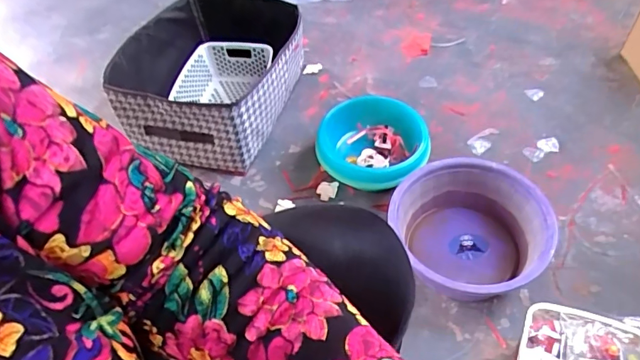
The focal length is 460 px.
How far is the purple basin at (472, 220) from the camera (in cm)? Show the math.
Edge pixels: (388, 223), (558, 224)
Physical size ~ 31.4 cm
Apparent size = sqrt((558 - 388)**2 + (224 - 223)**2) = 170 px
Depth = focal length * physical size / apparent size = 460 * 31.4 / 170 = 85.0 cm
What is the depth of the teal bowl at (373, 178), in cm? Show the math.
Edge pixels: (314, 142), (431, 142)
Physical size ~ 24.7 cm
Apparent size = 431 - 314 = 117 px
Depth = focal length * physical size / apparent size = 460 * 24.7 / 117 = 97.1 cm
